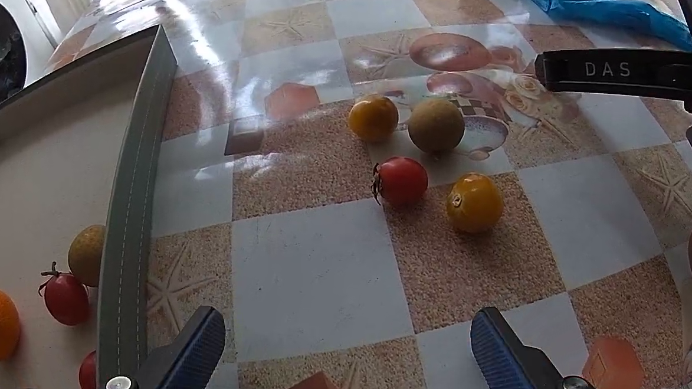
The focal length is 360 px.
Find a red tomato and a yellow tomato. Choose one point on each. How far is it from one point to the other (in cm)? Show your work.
Red tomato: at (400, 180), depth ~ 14.2 cm
Yellow tomato: at (476, 204), depth ~ 13.1 cm
Difference in the image plane ~ 2.9 cm
Depth difference = 14.2 - 13.1 = 1.1 cm
Straight-line distance = sqrt(difference in the image plane**2 + depth difference**2) = sqrt(2.9**2 + 1.1**2) = 3.1 cm
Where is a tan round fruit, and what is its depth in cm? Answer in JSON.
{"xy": [85, 249], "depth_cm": 12.4}
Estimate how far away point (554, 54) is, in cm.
13.0
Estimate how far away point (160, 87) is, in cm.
18.9
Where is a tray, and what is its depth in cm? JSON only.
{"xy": [63, 159], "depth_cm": 18.8}
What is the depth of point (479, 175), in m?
0.14
